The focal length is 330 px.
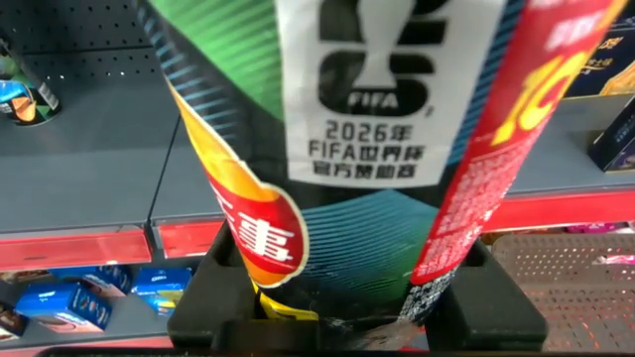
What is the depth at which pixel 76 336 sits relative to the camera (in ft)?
2.085

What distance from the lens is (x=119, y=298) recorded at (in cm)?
68.5

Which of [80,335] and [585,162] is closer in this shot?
[585,162]

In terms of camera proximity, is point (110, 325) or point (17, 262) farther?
point (110, 325)

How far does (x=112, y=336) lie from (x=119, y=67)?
521 millimetres

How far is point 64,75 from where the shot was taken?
0.483 meters

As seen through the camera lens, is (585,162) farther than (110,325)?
No

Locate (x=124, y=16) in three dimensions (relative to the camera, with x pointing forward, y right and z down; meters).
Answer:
(0.434, -0.261, -0.221)

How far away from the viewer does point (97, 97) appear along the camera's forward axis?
19.03 inches

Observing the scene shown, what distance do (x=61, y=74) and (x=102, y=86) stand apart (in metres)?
0.056

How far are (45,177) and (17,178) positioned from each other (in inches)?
1.42

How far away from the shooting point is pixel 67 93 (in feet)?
1.619

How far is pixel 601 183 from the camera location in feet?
1.247

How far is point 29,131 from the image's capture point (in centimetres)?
44.5

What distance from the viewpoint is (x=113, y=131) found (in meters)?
0.431

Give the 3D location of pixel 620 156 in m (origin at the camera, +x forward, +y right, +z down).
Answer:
(0.376, 0.358, -0.026)

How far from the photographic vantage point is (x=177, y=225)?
1.116ft

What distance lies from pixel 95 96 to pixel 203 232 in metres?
0.310

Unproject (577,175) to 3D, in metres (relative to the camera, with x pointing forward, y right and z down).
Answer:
(0.387, 0.317, -0.004)

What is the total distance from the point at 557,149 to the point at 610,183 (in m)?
0.068

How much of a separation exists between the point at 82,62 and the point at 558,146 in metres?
0.669
